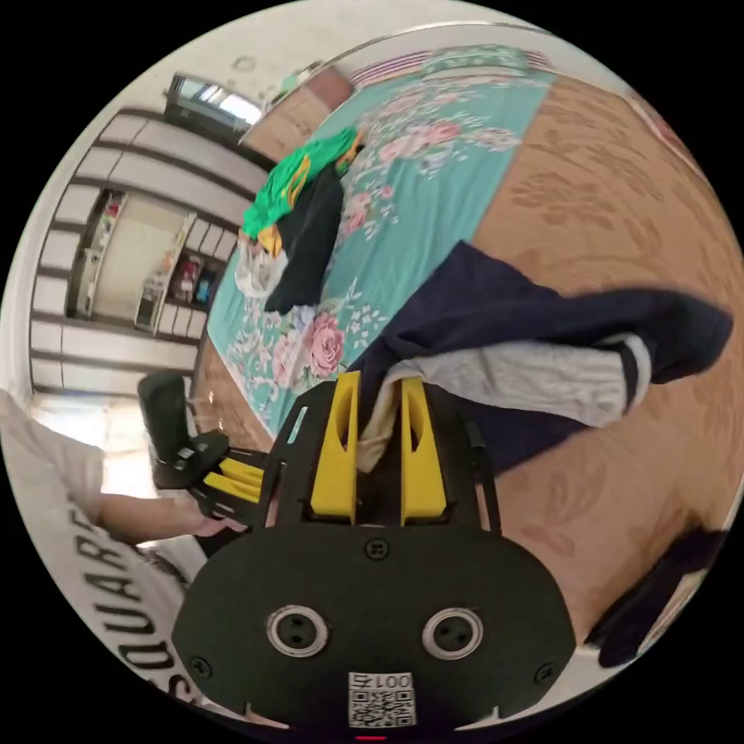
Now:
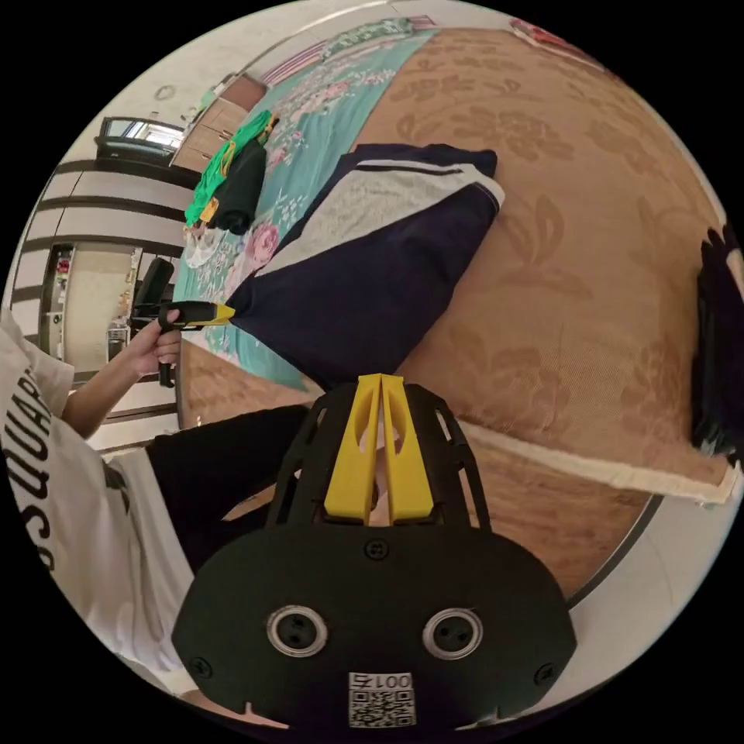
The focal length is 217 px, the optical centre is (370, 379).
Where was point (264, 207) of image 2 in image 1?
[332, 291]
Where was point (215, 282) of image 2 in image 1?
[263, 334]
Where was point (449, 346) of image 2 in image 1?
hidden
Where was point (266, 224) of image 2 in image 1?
[332, 319]
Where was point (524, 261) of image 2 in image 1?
[540, 517]
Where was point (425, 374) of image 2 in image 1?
hidden
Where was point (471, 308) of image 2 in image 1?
hidden
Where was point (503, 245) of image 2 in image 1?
[535, 500]
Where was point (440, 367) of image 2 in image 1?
hidden
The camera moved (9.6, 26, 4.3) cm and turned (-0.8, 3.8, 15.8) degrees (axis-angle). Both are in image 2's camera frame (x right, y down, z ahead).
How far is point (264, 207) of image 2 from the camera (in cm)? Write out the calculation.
Match in image 1: (332, 291)
Lens distortion: too large to triangulate
Estimated depth ≈ 40.1 cm
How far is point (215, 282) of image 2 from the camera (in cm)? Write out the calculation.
Match in image 1: (263, 334)
Lens distortion: too large to triangulate
Estimated depth ≈ 54.1 cm
